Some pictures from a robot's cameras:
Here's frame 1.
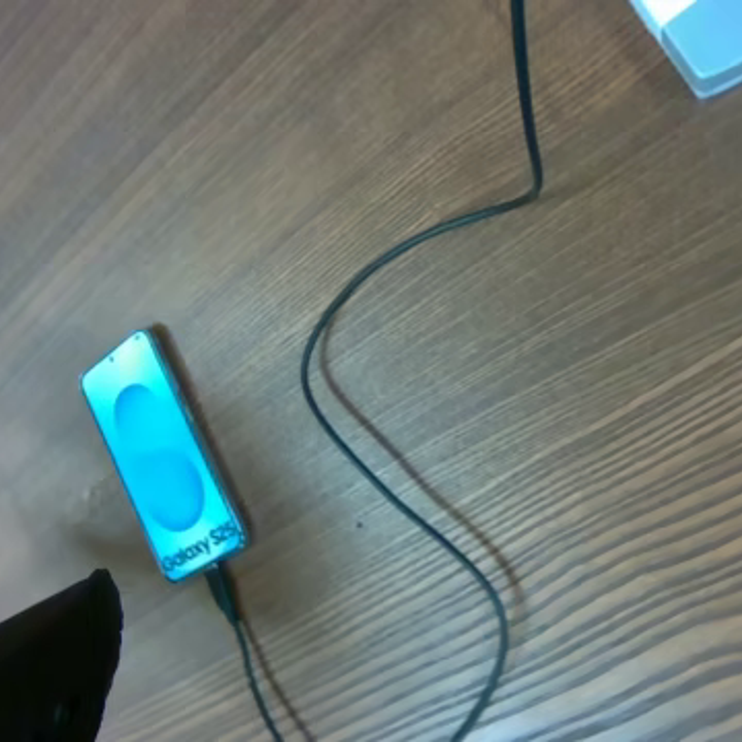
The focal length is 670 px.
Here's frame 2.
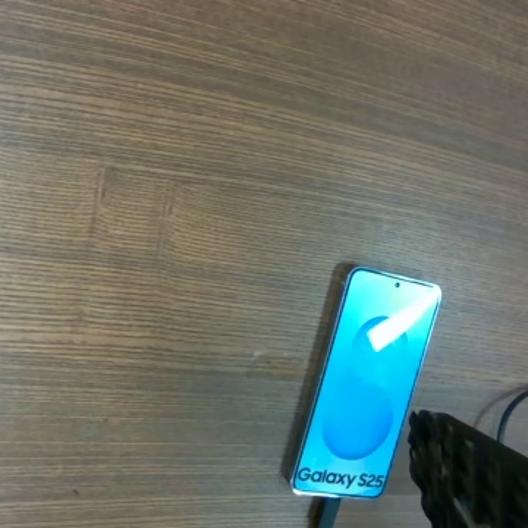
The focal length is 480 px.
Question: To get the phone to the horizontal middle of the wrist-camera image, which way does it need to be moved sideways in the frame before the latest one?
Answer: right

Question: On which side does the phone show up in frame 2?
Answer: right

